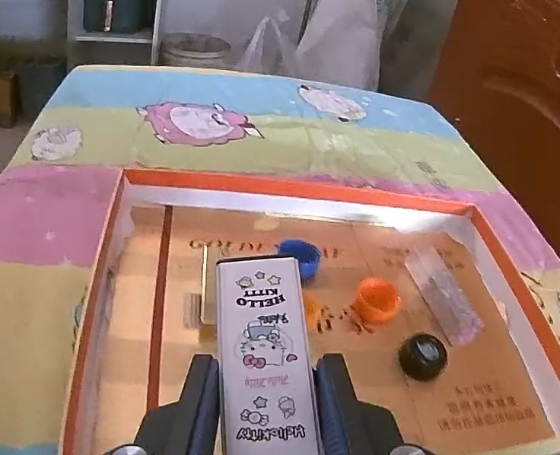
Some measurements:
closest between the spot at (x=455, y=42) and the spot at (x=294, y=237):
the spot at (x=294, y=237)
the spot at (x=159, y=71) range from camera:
23.8 inches
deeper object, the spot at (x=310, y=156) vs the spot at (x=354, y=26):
the spot at (x=354, y=26)
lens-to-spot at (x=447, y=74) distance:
41.3 inches
